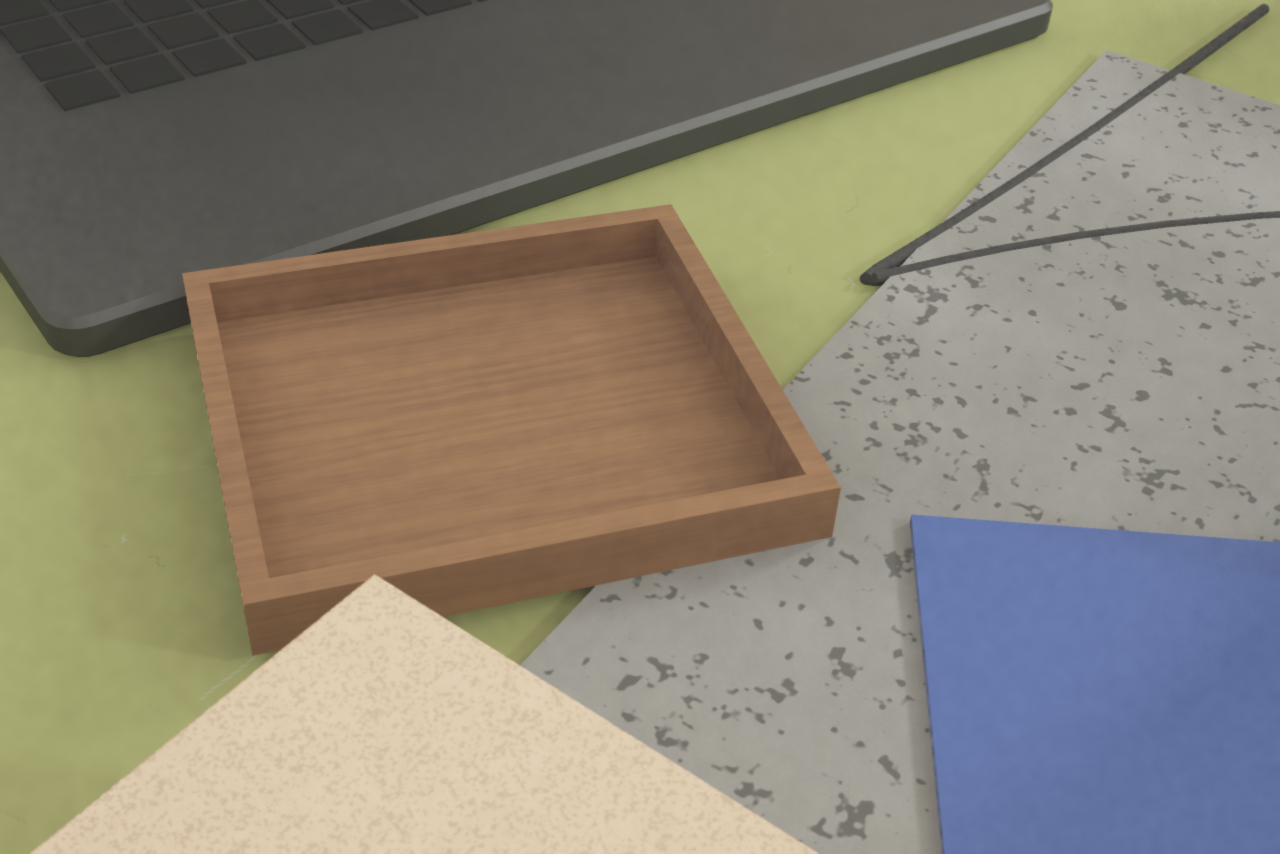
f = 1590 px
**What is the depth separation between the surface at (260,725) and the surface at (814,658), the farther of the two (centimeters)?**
9.5 cm

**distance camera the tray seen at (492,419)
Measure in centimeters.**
35.9 cm

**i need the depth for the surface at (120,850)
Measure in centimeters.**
20.3 cm

